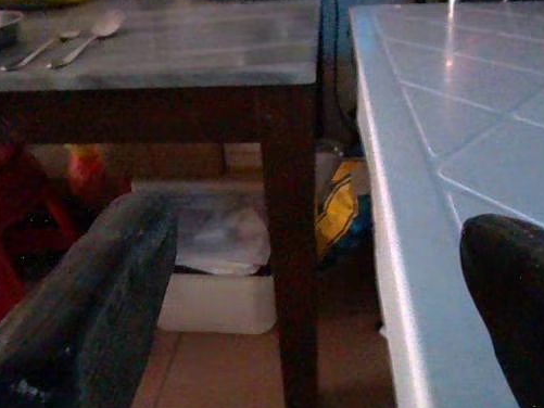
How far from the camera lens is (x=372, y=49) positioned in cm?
46.9

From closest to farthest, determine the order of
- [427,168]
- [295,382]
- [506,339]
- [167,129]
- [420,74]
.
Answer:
[506,339]
[427,168]
[420,74]
[167,129]
[295,382]

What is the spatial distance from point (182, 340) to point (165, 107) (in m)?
0.73

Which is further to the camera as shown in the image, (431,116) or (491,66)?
(491,66)

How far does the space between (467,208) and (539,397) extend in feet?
0.51

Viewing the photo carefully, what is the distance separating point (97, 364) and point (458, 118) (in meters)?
0.30

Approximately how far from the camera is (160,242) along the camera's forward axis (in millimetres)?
89

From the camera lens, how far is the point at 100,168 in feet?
3.77

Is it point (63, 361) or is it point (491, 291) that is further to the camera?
point (491, 291)

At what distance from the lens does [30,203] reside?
94.3cm

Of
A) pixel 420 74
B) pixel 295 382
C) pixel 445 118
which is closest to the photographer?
pixel 445 118

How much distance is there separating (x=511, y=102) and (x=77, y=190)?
3.553ft

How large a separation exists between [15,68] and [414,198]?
0.45 m

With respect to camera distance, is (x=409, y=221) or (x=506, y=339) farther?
(x=409, y=221)

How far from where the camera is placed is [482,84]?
363 millimetres

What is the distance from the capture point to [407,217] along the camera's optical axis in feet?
0.70

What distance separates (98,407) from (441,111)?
1.020 ft

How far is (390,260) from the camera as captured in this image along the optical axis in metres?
0.20

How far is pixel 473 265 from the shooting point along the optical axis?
97 mm

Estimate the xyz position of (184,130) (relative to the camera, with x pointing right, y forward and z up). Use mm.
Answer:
(-97, 490, 81)

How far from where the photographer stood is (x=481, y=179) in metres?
0.24

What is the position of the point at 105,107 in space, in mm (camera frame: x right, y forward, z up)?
(-177, 475, 103)

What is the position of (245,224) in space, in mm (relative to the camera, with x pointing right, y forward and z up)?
(-55, 955, -42)
